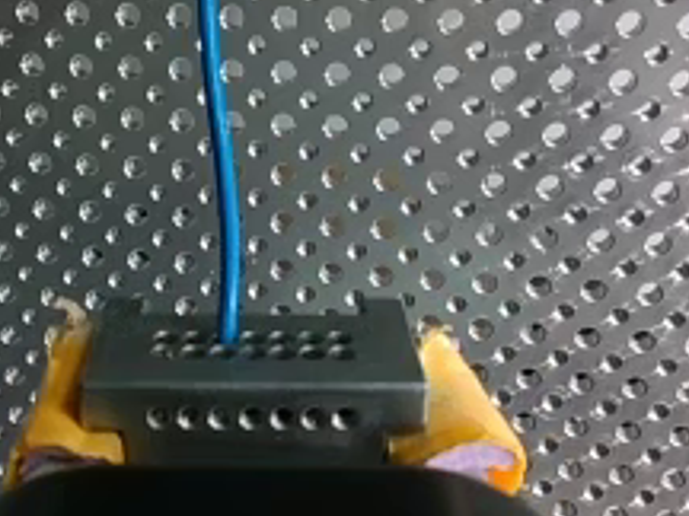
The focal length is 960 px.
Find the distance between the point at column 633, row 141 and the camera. 36.0 centimeters.
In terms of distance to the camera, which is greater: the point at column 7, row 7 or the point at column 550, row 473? The point at column 550, row 473.
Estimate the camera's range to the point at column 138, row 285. 39.6 centimeters.
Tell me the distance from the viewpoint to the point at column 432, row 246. 38.1 centimeters.
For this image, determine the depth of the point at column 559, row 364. 39.6 centimeters.
